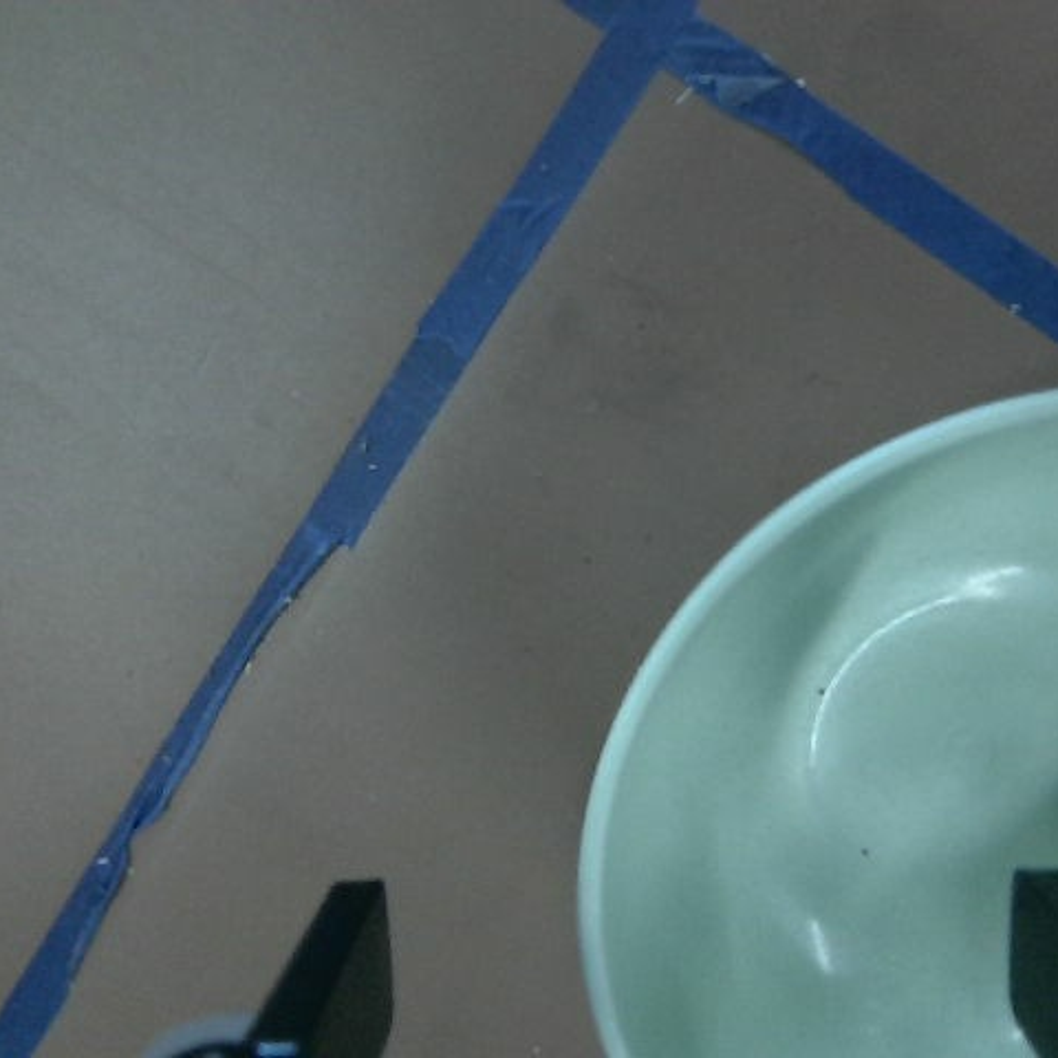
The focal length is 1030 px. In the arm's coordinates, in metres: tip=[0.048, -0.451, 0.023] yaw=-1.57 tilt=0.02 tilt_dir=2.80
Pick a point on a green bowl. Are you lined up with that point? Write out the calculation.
Green bowl: pixel (1021, 640)
Going straight down, the gripper lands at: (690, 881)
Error right in the picture ~ 0.059 m
Error up in the picture ~ 0.034 m
Picture right, in the arm's axes = (cos(yaw), sin(yaw)) = (cos(-1.57), sin(-1.57)) = (0.001, -1.000)
Picture up, in the arm's axes = (-sin(yaw), cos(yaw)) = (1.000, 0.001)
Move = error right * picture right + error up * picture up = 0.059 * (0.001, -1.000) + 0.034 * (1.000, 0.001) = (0.034, -0.059) m
Target = tip + move = (0.048, -0.451) + (0.034, -0.059) = (0.082, -0.510) m
Distance to move = sqrt(0.034**2 + (-0.059)**2) = 0.068 m
Lined up (within 0.02 m)? 0.068 >= 0.02, so no
